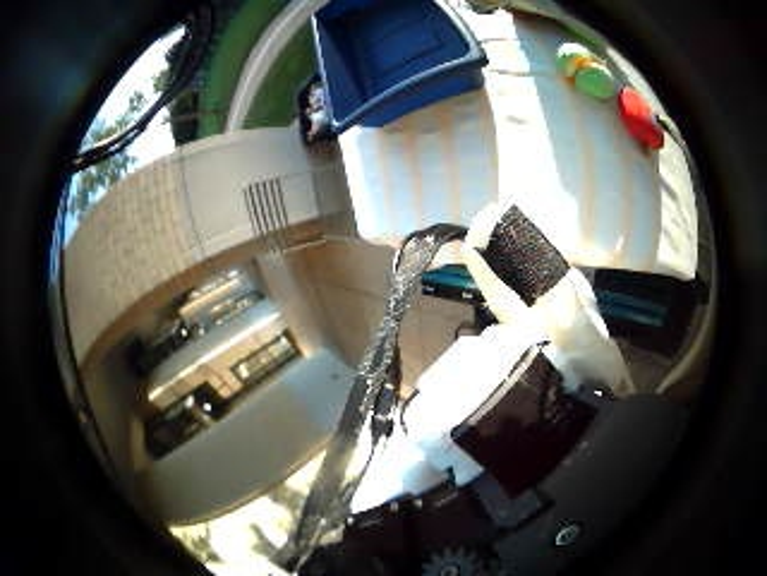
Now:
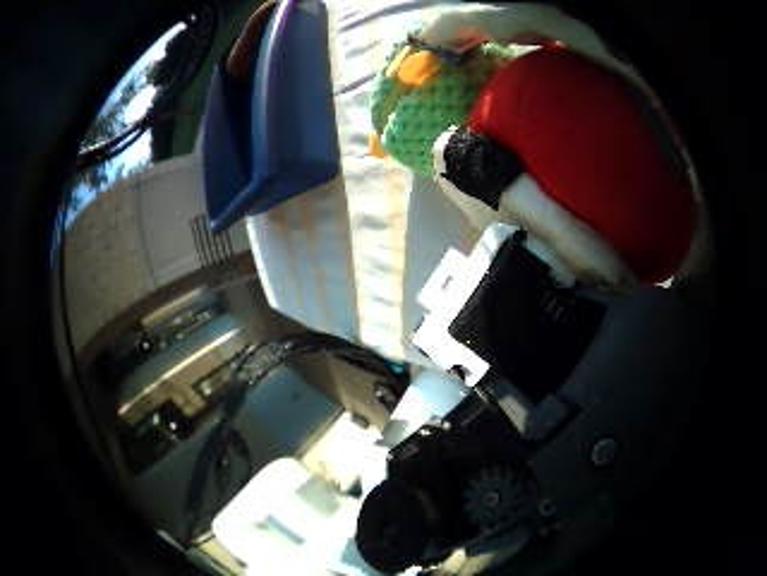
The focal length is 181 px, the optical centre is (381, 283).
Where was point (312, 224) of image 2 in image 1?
[450, 125]
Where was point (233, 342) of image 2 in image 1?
[273, 326]
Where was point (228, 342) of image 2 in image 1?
[268, 326]
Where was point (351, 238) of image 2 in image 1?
[494, 131]
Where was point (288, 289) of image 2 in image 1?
[400, 202]
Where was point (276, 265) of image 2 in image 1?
[387, 179]
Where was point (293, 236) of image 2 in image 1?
[420, 140]
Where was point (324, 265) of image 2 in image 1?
[461, 159]
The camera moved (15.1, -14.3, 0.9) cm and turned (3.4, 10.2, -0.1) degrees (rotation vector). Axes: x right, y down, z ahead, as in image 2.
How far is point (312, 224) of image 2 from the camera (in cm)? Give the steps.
In image 1: (450, 125)
Lens distortion: too large to triangulate
Depth ≈ 22.1 cm
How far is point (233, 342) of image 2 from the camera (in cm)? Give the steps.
In image 1: (273, 326)
Lens distortion: too large to triangulate
Depth ≈ 343.0 cm
